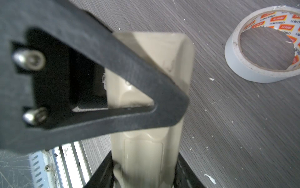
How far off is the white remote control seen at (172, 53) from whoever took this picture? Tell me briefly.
Roughly 50 millimeters.

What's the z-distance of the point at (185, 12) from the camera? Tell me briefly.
Roughly 197 millimeters.

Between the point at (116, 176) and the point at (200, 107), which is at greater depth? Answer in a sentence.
That's the point at (200, 107).

